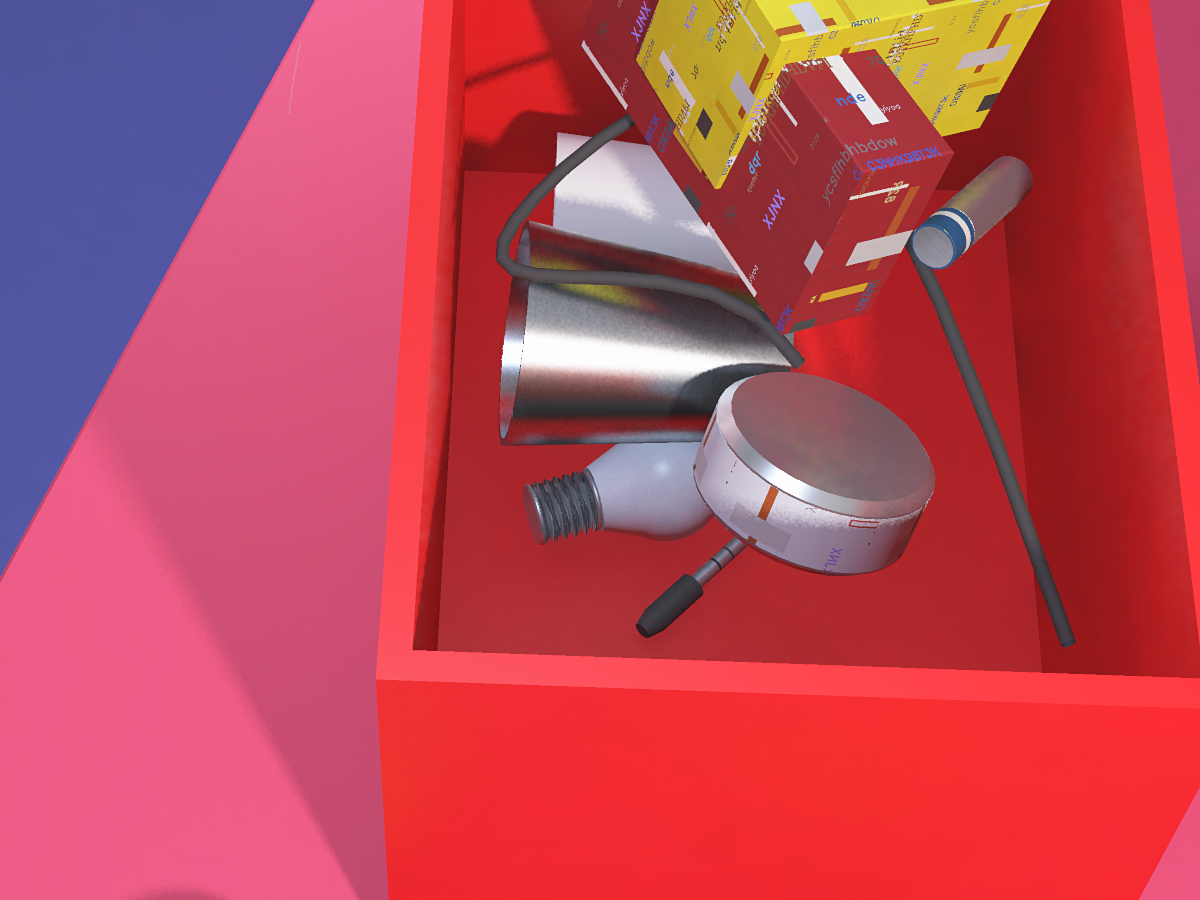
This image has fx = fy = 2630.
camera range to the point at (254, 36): 86 inches.
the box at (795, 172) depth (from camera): 36 inches.
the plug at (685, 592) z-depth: 41 inches.
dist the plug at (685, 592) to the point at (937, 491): 5 inches.
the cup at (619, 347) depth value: 39 inches.
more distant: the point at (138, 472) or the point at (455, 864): The point at (138, 472).
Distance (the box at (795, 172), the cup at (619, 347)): 4 inches.
